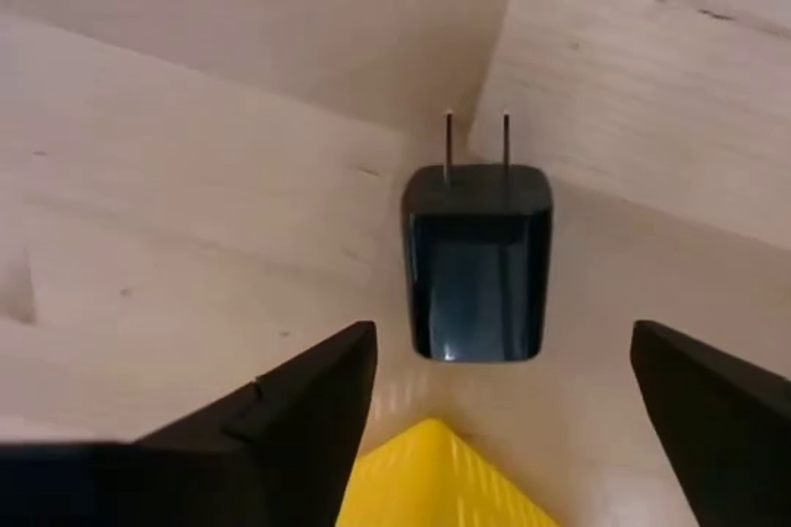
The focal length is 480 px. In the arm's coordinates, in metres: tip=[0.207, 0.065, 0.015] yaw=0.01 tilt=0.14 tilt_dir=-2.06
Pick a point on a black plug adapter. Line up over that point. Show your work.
Black plug adapter: at (479, 262)
Going straight down, the gripper lands at: (512, 340)
Gap right in the picture ≈ -0.008 m
Gap up in the picture ≈ 0.020 m
Picture right, in the arm's axes = (cos(yaw), sin(yaw)) = (cos(0.01), sin(0.01)) = (1.000, 0.010)
Picture up, in the arm's axes = (-sin(yaw), cos(yaw)) = (-0.010, 1.000)
Move = gap right × picture right + gap up × picture up = -0.008 × (1.000, 0.010) + 0.020 × (-0.010, 1.000) = (-0.008, 0.020) m
Target = tip + move = (0.207, 0.065) + (-0.008, 0.020) = (0.199, 0.085) m
Length of the move = √((-0.008)² + 0.020²) = 0.022 m
Lined up already (within 0.02 m)? 0.022 ≥ 0.02, so no
